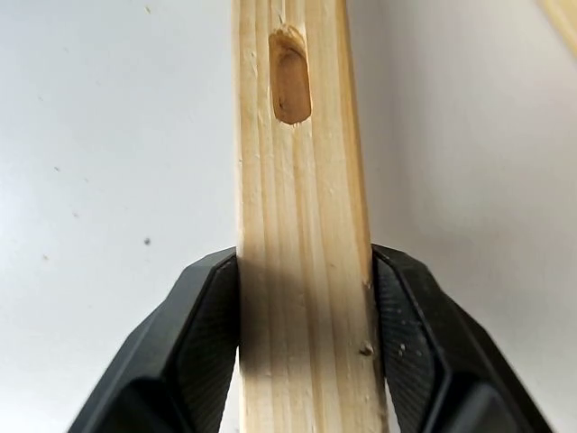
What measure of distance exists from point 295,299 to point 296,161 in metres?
0.04

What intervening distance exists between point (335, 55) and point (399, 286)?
0.253 feet

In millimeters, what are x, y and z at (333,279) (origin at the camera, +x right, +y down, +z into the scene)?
(10, 13, 78)

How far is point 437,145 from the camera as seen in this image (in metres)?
0.11

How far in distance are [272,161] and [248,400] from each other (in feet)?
0.23

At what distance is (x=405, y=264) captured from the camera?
74mm

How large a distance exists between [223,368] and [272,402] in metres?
0.02

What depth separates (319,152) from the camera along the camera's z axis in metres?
0.09

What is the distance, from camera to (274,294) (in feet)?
0.26

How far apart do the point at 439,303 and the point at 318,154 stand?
0.05m

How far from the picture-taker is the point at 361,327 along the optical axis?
76 millimetres

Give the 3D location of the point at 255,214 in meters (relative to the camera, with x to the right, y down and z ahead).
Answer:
(-0.013, -0.006, 0.086)

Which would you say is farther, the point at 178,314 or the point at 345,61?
the point at 345,61

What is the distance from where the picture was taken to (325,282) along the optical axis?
0.08 metres

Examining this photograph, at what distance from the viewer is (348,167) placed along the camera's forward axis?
0.09 meters

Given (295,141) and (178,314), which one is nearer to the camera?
(178,314)

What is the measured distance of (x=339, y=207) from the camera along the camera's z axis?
8.3 cm

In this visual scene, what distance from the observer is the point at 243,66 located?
0.09 metres

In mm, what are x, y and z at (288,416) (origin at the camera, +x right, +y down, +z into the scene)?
(-3, 52, 78)

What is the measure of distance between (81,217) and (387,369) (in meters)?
0.14
